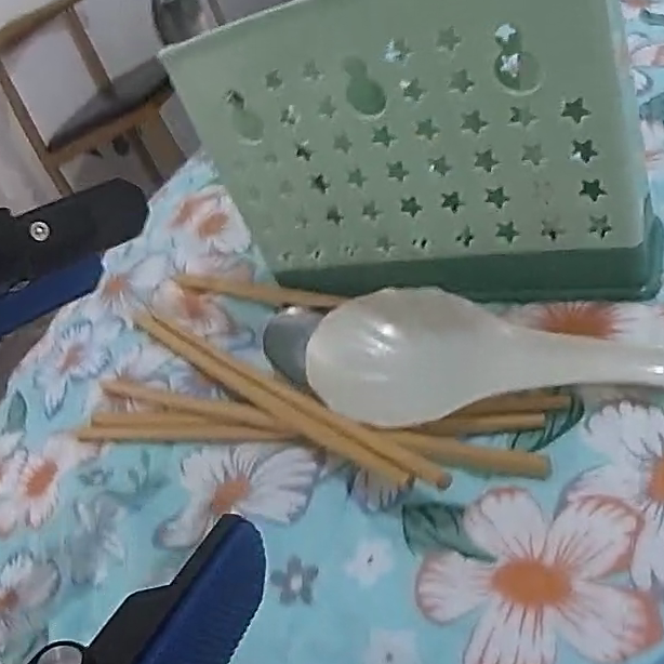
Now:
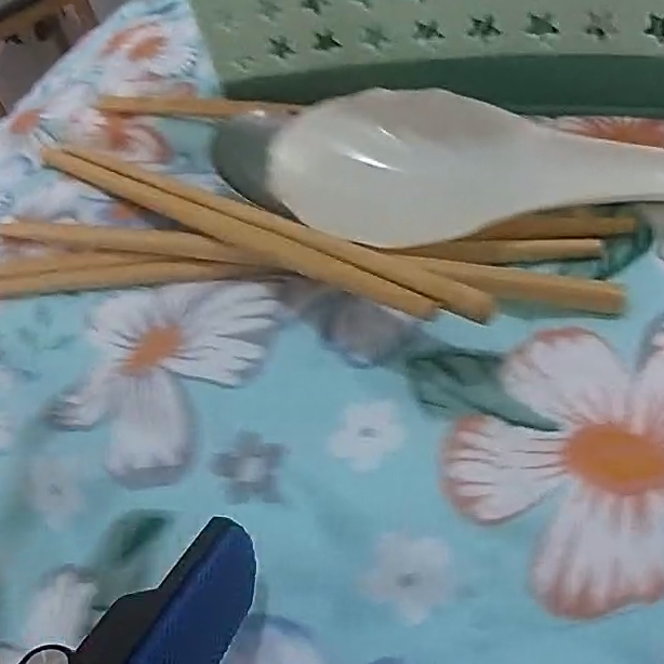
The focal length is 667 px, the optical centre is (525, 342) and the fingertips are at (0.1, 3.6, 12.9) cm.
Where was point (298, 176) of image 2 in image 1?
[324, 367]
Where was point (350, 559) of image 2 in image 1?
[355, 642]
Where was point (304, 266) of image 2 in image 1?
[325, 441]
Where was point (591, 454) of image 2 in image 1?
[510, 579]
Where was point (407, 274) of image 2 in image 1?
[393, 452]
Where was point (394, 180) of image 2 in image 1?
[395, 370]
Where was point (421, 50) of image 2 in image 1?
[418, 252]
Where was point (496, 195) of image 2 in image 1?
[468, 384]
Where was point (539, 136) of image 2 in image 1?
[502, 332]
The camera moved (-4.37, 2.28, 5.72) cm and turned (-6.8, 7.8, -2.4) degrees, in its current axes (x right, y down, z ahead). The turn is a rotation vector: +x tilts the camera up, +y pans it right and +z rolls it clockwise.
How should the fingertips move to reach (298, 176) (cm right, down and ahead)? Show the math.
Same point in image 1: (324, 367)
Lens distortion: too large to triangulate
Depth by eye ≈ 16.6 cm
Right of the camera ≈ -6.0 cm
Down from the camera ≈ -4.4 cm
From the fingertips = (right, down, depth) − fingertips = (-6.0, -4.4, 16.6) − (0.1, 3.6, 12.9) = (-6.1, -8.0, 3.7) cm
If I closed now, would that point be between the fingertips? no
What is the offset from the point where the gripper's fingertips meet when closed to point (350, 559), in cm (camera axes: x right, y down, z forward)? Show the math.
Same point in image 1: (355, 642)
Lens distortion: too large to triangulate
Depth by eye ≈ 11.9 cm
Right of the camera ≈ -3.3 cm
Down from the camera ≈ 4.1 cm
From the fingertips = (right, down, depth) − fingertips = (-3.3, 4.1, 11.9) − (0.1, 3.6, 12.9) = (-3.4, 0.5, -1.0) cm
If I closed now, would that point be between the fingertips? maybe
